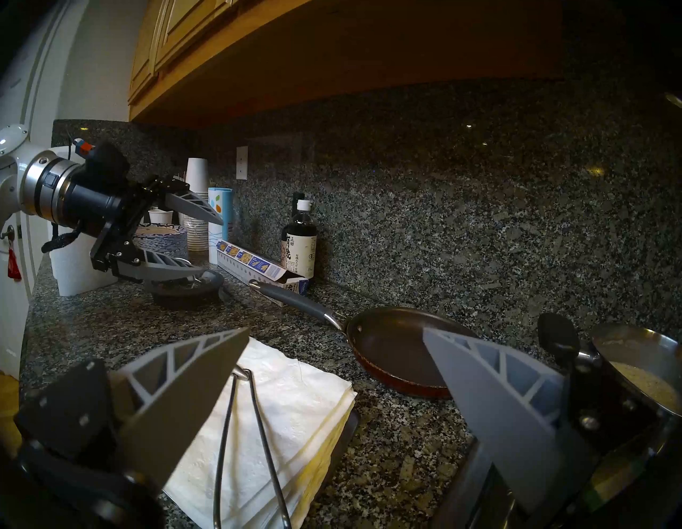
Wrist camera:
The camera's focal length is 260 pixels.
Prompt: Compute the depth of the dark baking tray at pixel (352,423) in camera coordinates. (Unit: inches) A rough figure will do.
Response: 10

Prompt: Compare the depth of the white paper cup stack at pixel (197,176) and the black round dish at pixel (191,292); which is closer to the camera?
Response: black round dish

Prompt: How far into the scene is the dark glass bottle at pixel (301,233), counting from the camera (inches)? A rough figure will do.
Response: 22

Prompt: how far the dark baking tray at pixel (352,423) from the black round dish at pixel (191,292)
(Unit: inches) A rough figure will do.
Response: 15

